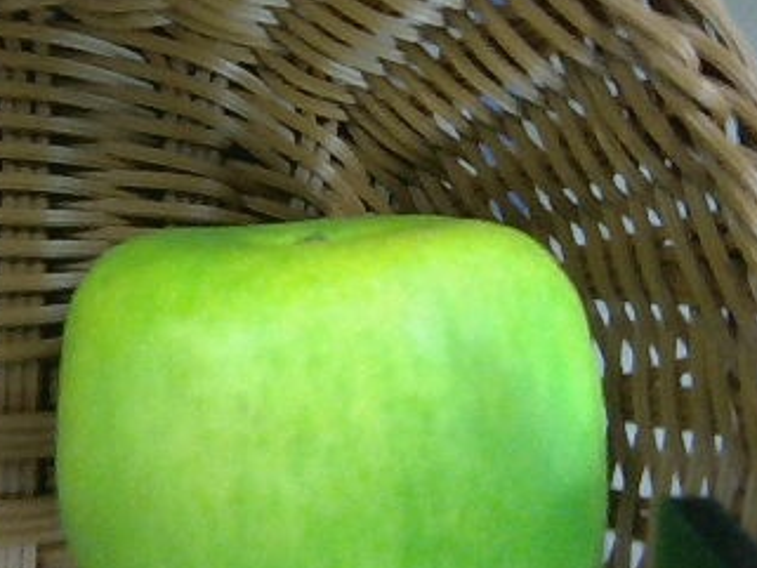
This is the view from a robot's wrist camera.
Measured from the fingertips, the green apple at pixel 331,451 is 2 cm away.
